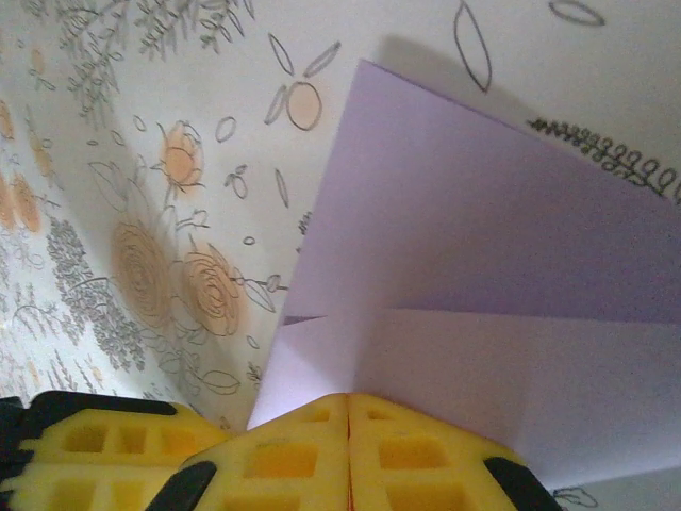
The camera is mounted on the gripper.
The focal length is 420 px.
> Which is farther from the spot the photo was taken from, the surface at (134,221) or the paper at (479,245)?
surface at (134,221)
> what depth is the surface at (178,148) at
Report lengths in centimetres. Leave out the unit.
11.3
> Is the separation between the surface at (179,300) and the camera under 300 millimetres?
Yep
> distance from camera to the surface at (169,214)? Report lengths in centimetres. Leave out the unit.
12.5
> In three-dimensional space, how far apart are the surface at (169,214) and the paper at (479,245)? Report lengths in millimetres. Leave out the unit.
95
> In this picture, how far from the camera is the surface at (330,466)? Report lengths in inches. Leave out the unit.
2.4
